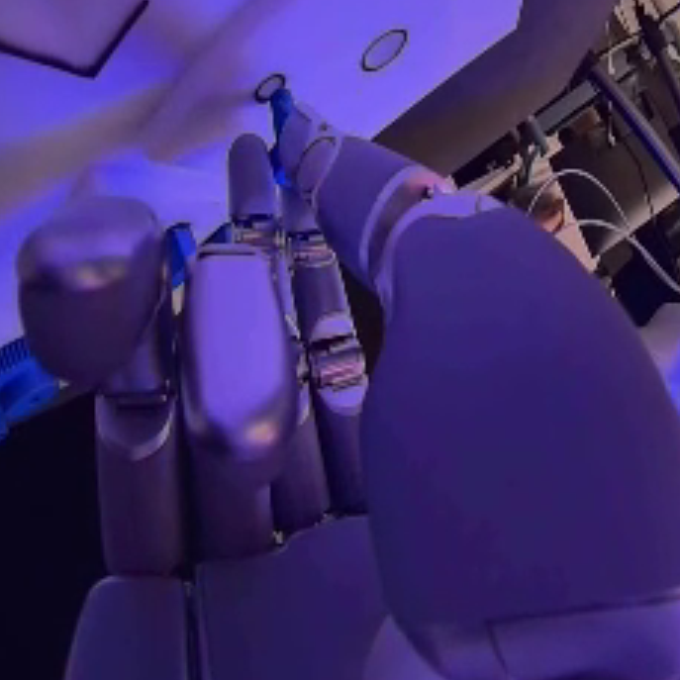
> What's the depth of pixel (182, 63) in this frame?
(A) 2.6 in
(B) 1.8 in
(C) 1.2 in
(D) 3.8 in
(D)
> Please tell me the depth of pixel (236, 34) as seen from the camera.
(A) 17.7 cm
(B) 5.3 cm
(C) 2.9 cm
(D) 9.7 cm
(D)
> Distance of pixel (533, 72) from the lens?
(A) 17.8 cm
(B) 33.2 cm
(B)
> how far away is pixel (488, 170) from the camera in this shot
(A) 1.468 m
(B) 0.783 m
(A)
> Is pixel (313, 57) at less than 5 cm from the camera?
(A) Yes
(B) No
(B)
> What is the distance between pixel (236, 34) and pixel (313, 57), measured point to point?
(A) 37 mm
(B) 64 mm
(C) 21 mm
(A)
